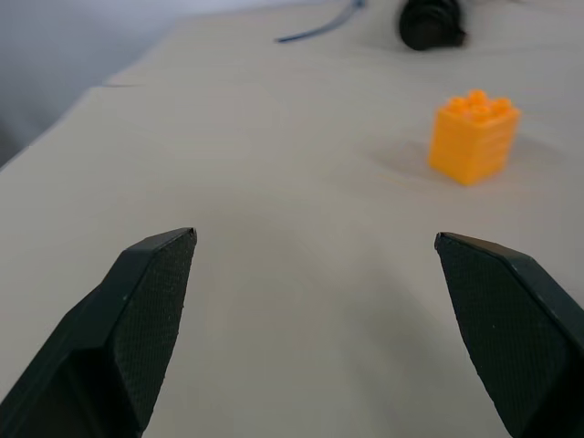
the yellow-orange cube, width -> about 4.2 cm
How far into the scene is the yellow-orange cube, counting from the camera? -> about 18.8 cm
